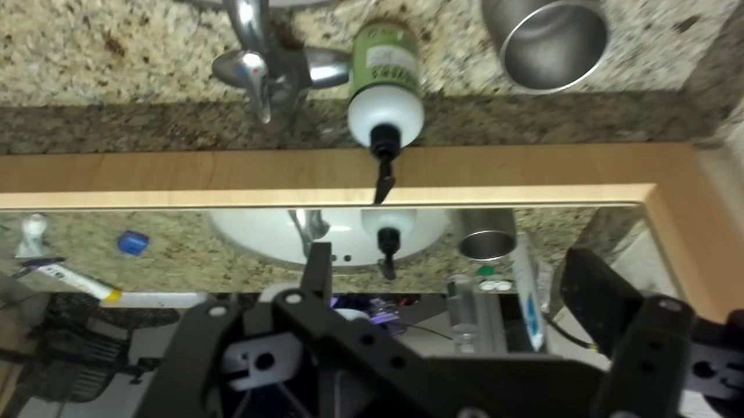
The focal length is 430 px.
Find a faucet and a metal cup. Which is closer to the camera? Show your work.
Faucet: at (256, 64), depth ~ 32.8 cm
Metal cup: at (555, 46), depth ~ 40.9 cm
Depths: 32.8 < 40.9
Closer to the camera: faucet
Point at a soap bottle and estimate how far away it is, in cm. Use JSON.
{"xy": [386, 87], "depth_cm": 35.9}
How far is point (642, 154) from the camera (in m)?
0.440
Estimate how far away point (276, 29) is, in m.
0.434
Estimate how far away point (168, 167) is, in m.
0.452
